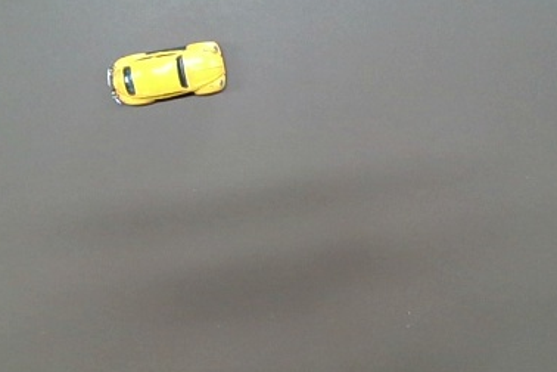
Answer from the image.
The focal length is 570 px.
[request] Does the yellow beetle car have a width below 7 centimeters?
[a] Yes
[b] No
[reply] a
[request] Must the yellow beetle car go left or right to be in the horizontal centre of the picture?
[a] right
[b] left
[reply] a
